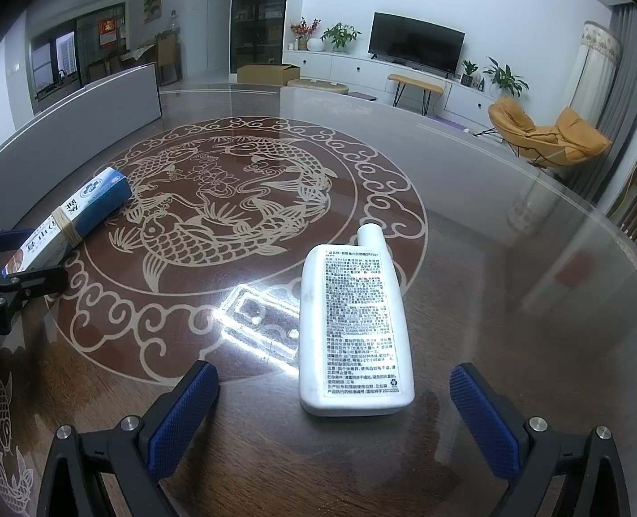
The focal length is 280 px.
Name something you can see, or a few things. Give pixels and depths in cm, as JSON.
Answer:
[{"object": "flat white bottle", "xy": [355, 330], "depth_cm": 11.6}]

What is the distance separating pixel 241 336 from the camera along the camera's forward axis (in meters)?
0.13

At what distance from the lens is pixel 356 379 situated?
10.0 cm

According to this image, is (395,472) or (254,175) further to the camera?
(254,175)

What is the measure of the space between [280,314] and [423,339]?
7.5 centimetres

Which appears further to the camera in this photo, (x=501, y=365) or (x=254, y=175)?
(x=254, y=175)

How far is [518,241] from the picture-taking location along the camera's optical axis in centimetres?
20.2

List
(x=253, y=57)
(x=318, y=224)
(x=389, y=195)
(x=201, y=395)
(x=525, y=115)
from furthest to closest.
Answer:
(x=253, y=57), (x=525, y=115), (x=389, y=195), (x=318, y=224), (x=201, y=395)

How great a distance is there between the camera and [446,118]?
2.13 m

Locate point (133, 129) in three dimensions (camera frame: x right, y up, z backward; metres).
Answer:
(-0.291, 0.211, -0.331)

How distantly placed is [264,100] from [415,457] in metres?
0.49

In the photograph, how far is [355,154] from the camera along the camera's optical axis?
0.27 metres

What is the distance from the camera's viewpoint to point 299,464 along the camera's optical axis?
90mm

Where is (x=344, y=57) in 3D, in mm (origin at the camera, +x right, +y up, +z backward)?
(221, 2009, -2224)

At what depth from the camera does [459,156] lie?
30.9 cm

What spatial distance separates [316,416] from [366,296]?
60 mm

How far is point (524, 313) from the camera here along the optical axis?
148 millimetres

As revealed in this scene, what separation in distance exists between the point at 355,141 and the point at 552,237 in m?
0.24
